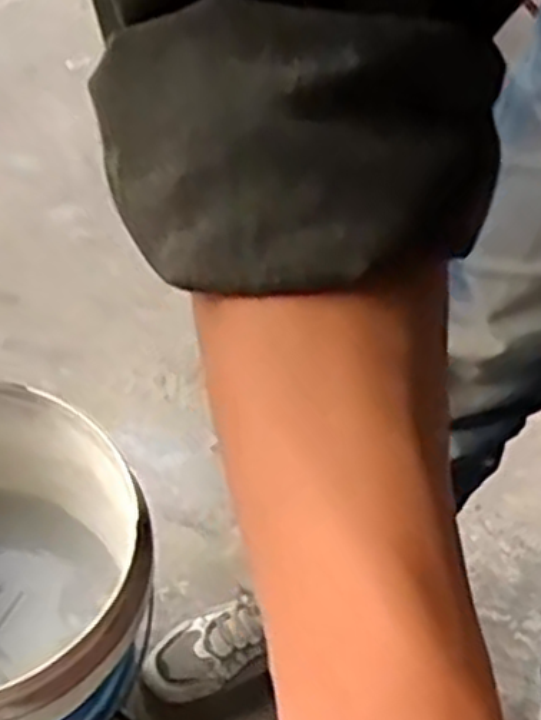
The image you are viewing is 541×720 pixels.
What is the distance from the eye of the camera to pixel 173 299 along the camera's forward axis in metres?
1.35

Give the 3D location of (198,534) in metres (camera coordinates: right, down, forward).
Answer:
(-0.086, 0.206, 1.117)

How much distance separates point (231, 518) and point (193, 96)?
89.4cm

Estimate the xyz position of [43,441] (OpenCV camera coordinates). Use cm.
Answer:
(-19.5, 7.0, 81.2)

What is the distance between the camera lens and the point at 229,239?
26.2 centimetres

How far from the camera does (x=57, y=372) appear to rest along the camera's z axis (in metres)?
1.29

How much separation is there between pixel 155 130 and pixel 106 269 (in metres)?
1.10

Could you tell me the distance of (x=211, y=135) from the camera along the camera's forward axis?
0.863 ft

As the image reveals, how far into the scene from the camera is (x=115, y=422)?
121.4cm

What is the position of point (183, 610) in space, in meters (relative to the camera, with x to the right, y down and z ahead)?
(-0.097, 0.278, 1.038)

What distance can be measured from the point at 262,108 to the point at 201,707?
0.82m

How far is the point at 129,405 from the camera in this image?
4.052 feet

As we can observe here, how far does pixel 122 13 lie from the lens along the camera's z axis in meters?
0.27

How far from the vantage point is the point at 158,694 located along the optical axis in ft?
3.12

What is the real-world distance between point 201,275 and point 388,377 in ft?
0.19

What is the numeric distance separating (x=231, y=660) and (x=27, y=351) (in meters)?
0.56

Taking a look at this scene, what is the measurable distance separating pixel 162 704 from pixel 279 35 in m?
0.82

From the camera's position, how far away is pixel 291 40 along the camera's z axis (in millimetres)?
262
